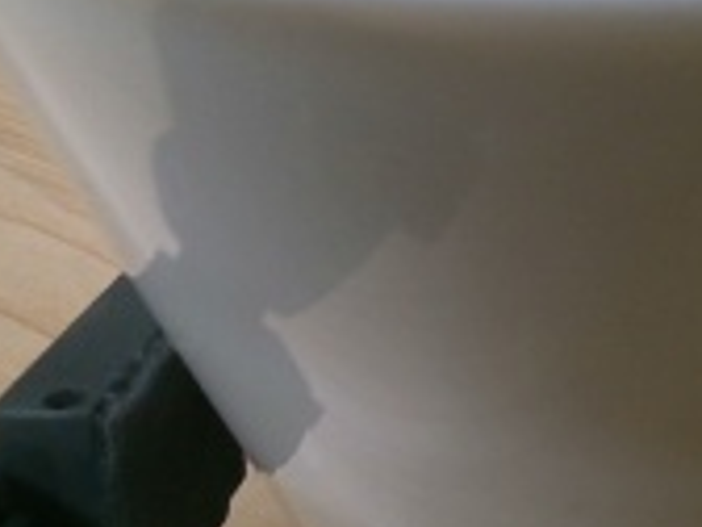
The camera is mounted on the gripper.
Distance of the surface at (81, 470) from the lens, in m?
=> 0.069 m.
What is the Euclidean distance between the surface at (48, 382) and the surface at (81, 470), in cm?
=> 0.8 cm.
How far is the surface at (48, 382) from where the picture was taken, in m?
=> 0.073 m.
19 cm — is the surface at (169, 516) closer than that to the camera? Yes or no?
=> Yes.
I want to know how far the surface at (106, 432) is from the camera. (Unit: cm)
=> 6.8 cm.
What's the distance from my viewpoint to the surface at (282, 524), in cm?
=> 12.6 cm.
